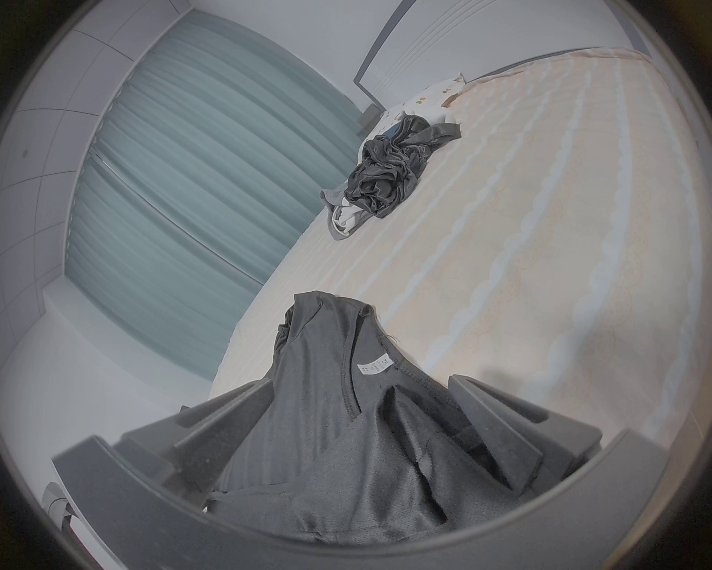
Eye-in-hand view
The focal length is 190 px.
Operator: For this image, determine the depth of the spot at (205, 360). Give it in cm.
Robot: Approximately 182.4 centimeters
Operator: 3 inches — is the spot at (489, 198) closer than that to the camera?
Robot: No
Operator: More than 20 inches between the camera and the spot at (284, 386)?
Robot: No
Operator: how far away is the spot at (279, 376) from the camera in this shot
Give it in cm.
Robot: Approximately 30.9 centimeters
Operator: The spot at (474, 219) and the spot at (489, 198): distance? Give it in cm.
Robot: Approximately 3.5 centimeters
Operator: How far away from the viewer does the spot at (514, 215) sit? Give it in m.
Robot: Approximately 0.147 meters
